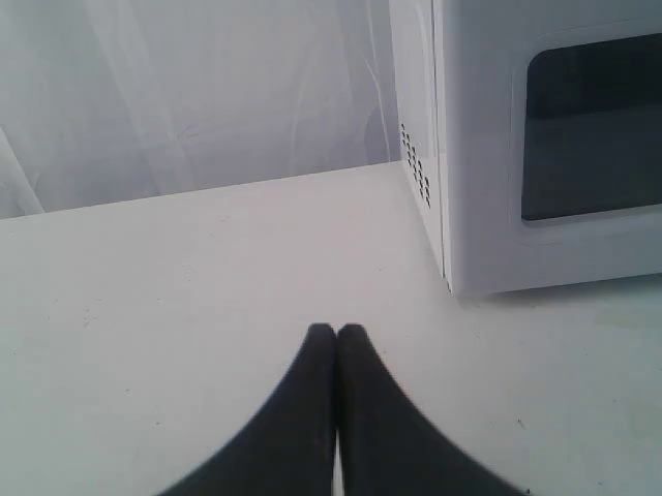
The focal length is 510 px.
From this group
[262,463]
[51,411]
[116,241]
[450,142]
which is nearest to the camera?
[262,463]

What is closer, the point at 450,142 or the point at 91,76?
the point at 450,142

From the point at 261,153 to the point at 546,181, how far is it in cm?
41.6

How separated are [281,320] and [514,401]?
0.179 m

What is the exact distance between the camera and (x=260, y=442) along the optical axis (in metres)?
0.071

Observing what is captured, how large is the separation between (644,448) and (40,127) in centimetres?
68.8

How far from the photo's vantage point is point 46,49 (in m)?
0.578

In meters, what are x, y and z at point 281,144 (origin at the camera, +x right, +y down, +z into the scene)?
(-0.061, -0.104, 0.652)

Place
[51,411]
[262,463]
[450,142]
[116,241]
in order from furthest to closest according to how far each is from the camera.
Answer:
[116,241] → [51,411] → [450,142] → [262,463]

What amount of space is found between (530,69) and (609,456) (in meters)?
0.227

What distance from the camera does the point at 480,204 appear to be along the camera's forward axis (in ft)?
1.034

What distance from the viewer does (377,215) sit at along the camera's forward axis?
0.511m

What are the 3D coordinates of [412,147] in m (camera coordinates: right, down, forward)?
(0.072, -0.068, 0.442)

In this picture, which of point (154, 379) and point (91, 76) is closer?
point (154, 379)

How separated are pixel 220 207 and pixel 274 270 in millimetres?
154

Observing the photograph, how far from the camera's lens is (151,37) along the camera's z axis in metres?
0.569

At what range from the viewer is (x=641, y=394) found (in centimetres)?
32.1

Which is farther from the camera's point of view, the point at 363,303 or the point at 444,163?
the point at 363,303

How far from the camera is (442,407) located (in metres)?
0.330

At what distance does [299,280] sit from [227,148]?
28.0 cm

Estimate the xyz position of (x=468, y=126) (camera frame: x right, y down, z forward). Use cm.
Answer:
(7.6, -5.4, 28.0)

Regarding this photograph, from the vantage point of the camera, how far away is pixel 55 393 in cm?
39.7

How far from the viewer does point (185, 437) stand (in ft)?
1.137
